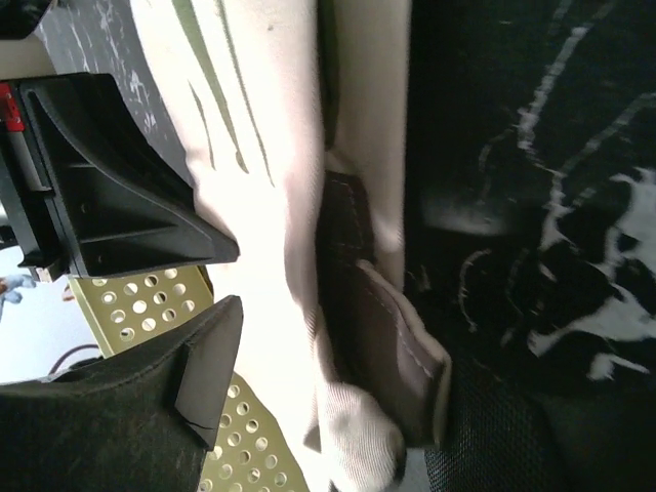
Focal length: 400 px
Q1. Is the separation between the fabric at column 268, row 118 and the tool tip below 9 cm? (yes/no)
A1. Yes.

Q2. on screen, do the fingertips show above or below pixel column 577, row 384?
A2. Above.

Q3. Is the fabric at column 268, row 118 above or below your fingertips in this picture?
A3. Above.

